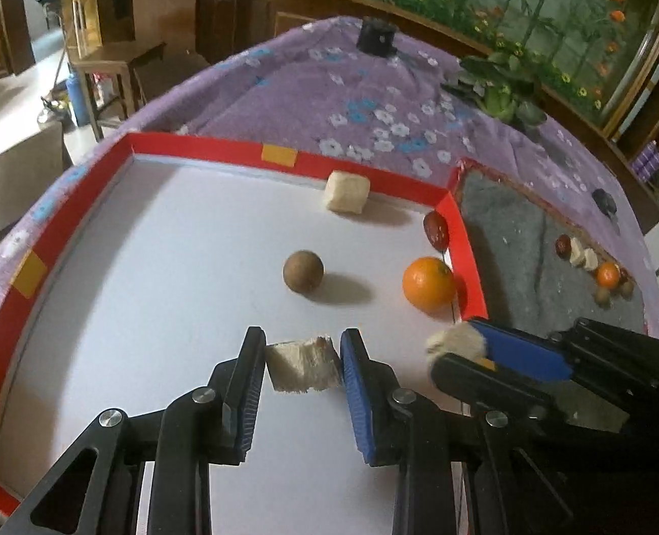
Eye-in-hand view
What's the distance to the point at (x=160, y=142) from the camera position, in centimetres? around 19.7 centimetres
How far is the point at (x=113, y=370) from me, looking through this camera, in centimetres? around 12.1 centimetres
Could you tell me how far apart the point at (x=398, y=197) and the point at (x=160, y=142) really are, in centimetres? around 18.7 centimetres
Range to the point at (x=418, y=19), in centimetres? around 92.8 centimetres
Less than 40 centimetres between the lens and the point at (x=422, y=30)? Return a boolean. false
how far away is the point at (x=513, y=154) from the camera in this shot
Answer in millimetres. around 359 millimetres
